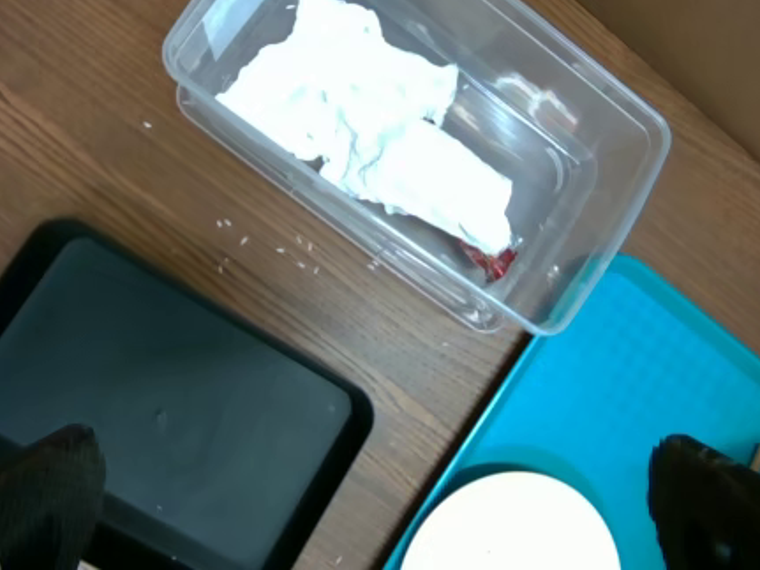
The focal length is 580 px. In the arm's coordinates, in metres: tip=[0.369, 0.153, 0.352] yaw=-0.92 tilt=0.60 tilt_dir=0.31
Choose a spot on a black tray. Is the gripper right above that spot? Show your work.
Black tray: pixel (92, 346)
Spot straight below the gripper: (276, 343)
Offset right in the picture: about -0.132 m
Offset up in the picture: about -0.002 m
Picture right, in the arm's axes = (cos(yaw), sin(yaw)) = (cos(-0.92), sin(-0.92)) = (0.606, -0.796)
Picture up, in the arm's axes = (-sin(yaw), cos(yaw)) = (0.796, 0.606)
Move = offset right * picture right + offset up * picture up = -0.132 * (0.606, -0.796) + (-0.002) * (0.796, 0.606) = (-0.082, 0.104) m
Goal = tip + move = (0.369, 0.153) + (-0.082, 0.104) = (0.287, 0.257) m
Length of the move = sqrt((-0.082)^2 + 0.104^2) = 0.132 m
Lined up (within 0.02 m)? 0.132 >= 0.02, so no
